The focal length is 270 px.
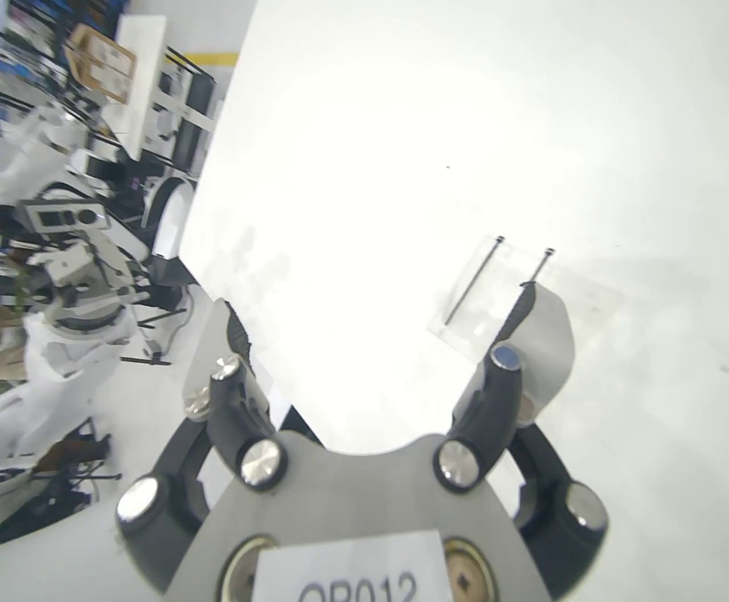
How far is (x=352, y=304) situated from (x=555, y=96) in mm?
270

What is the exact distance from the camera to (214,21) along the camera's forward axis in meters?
1.949

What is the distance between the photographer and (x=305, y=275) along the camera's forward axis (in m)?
0.371

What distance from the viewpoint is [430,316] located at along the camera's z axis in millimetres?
264

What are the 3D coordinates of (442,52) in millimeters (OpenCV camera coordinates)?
(79, -249, 272)

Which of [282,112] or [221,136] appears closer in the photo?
[282,112]

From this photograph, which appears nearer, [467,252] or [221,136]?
[467,252]

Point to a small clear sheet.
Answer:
(502,318)

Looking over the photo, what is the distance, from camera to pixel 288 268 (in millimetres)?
393

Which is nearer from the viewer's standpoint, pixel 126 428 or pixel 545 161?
pixel 545 161

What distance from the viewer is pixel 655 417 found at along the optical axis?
0.172 metres

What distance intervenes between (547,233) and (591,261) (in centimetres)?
3.8

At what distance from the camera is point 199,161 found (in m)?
1.965

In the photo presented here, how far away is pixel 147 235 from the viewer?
5.242 feet

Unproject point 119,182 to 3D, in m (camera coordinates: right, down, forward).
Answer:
(-2.090, -0.892, 2.136)

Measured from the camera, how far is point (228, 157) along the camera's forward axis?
1.690ft

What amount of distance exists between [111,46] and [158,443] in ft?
9.399

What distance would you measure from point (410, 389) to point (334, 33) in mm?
493
